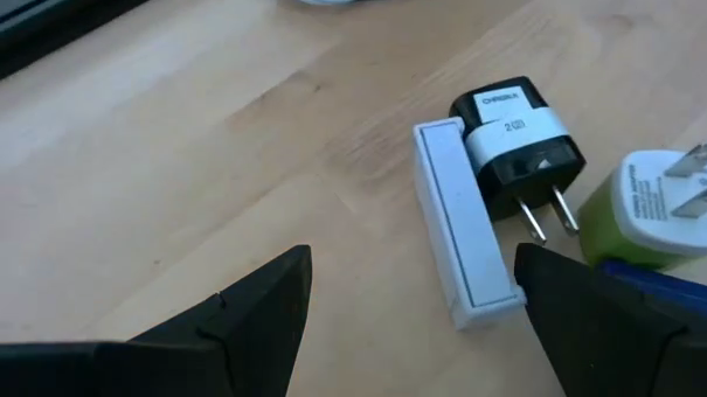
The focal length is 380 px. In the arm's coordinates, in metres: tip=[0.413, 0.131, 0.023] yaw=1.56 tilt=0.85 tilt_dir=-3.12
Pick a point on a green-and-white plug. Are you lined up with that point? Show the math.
Green-and-white plug: pixel (660, 215)
Where the gripper would land if lowered straight down: (408, 283)
Offset right in the picture ~ 0.068 m
Offset up in the picture ~ 0.008 m
Picture right, in the arm's axes = (cos(yaw), sin(yaw)) = (cos(1.56), sin(1.56)) = (0.011, 1.000)
Picture up, in the arm's axes = (-sin(yaw), cos(yaw)) = (-1.000, 0.011)
Move = offset right * picture right + offset up * picture up = 0.068 * (0.011, 1.000) + 0.008 * (-1.000, 0.011) = (-0.007, 0.068) m
Target = tip + move = (0.413, 0.131) + (-0.007, 0.068) = (0.406, 0.199) m
Distance to move = sqrt((-0.007)**2 + 0.068**2) = 0.068 m
Lined up (within 0.02 m)? 0.068 >= 0.02, so no
